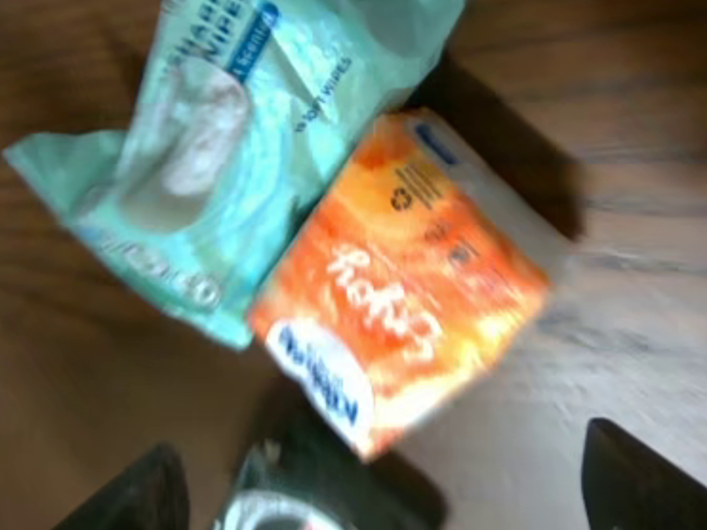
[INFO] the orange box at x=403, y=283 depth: 0.13 meters
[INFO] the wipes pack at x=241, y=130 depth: 0.14 meters
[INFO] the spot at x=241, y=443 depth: 0.23 meters
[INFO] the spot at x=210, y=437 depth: 0.23 meters
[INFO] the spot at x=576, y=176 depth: 0.14 meters
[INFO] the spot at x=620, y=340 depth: 0.15 meters
